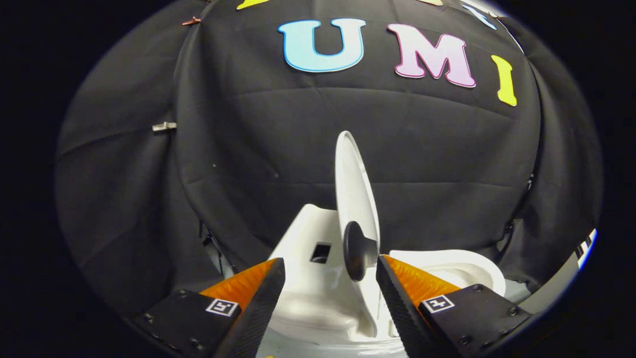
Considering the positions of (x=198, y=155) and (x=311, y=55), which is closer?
(x=311, y=55)

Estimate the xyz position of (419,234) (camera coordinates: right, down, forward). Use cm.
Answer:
(47.7, 30.3, 77.4)

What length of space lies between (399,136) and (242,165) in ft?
2.044

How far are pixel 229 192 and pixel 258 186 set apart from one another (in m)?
0.164

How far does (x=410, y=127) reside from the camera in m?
0.608

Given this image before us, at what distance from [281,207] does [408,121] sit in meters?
0.642

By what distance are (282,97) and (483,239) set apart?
1.344 m

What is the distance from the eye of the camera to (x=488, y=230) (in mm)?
720

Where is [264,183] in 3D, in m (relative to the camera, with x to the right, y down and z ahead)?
(-0.220, 0.022, 0.759)

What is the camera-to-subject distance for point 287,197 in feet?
2.528

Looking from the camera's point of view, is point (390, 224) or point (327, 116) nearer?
point (327, 116)

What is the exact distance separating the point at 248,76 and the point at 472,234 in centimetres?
136.8

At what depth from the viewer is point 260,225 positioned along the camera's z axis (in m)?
0.859

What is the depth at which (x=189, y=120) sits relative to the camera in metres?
0.650

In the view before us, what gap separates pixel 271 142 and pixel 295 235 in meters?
0.436

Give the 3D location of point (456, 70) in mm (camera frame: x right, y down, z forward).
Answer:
(527, -501, 472)

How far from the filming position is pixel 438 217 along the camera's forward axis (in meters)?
0.725

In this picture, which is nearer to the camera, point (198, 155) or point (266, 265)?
point (266, 265)

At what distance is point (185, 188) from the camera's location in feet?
2.475

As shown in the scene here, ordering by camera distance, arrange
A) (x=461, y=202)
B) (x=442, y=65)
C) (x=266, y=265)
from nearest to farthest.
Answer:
(x=266, y=265)
(x=442, y=65)
(x=461, y=202)

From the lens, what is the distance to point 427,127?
1.959 feet

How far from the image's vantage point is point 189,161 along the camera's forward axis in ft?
2.361

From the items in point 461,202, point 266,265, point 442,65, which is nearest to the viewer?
point 266,265
